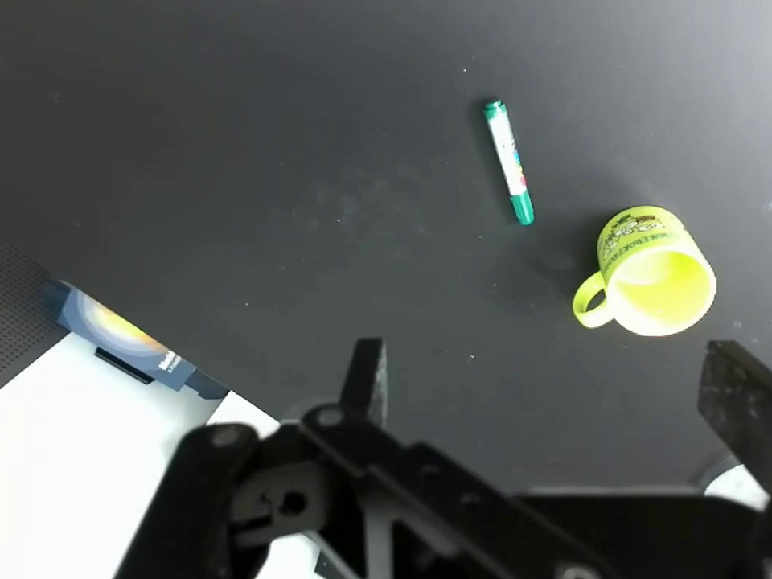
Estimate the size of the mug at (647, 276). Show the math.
Real size ≈ 10.3 cm
Opposite edges: (597, 256), (711, 302)
Size in the image = √((711 − 597)² + (302 − 256)²) = 123 px
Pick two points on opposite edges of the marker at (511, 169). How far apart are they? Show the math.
Real size ≈ 12.1 cm
Opposite edges: (492, 100), (526, 224)
Size in the image = √((526 − 492)² + (224 − 100)²) = 129 px
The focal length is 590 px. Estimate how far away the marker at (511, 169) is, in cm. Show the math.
Depth = focal length × real size / size in the image = 590 × 12.1 / 129 = 55.3 cm
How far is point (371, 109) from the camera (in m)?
0.551
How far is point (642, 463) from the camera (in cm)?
71.7
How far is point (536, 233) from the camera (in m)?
0.591
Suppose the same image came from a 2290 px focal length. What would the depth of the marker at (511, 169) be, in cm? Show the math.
Depth = focal length × real size / size in the image = 2290 × 12.1 / 129 = 214.8 cm
